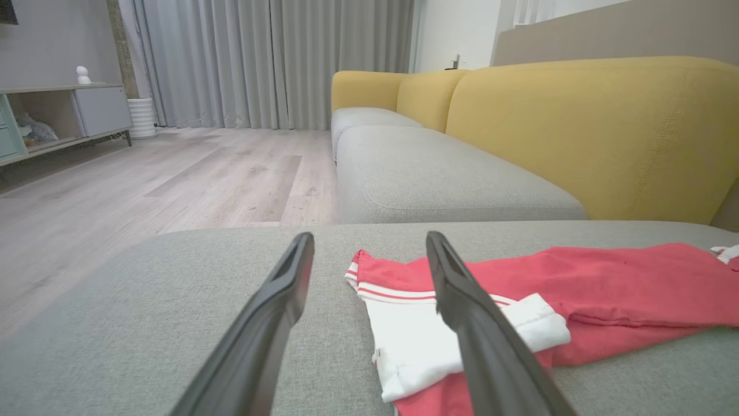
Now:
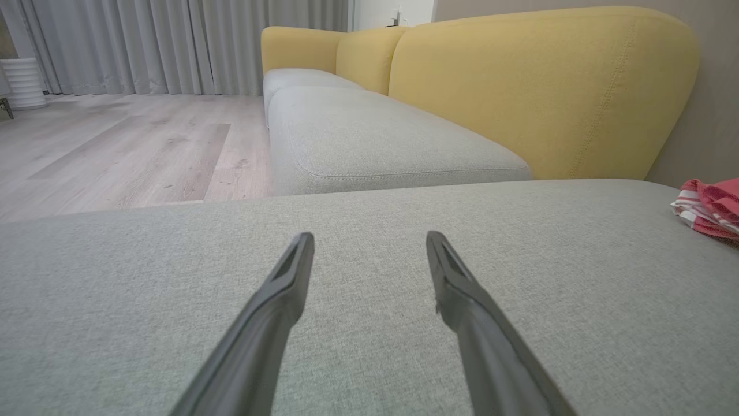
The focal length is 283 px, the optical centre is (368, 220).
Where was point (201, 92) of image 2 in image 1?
[277, 127]
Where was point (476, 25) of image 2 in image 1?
[532, 72]
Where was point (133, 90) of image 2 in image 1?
[222, 124]
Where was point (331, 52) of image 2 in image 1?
[393, 91]
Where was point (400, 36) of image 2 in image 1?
[460, 78]
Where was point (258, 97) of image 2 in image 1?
[326, 131]
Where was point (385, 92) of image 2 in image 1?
[443, 130]
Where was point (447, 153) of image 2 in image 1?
[498, 192]
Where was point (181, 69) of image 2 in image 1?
[263, 107]
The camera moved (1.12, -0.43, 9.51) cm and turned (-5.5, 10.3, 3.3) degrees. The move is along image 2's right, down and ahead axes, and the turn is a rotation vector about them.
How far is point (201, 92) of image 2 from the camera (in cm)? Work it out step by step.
Match in image 1: (277, 127)
Lens distortion: small
With the camera's turn undone = (277, 127) rotated by (5.5, -10.3, -3.3) degrees = (205, 94)
Disparity in x = 205 - 201 = 4 px, too small to triangulate
Estimated depth ≈ 295.8 cm
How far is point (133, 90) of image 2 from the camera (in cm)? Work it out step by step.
Match in image 1: (222, 124)
Lens distortion: too large to triangulate
Estimated depth ≈ 274.2 cm
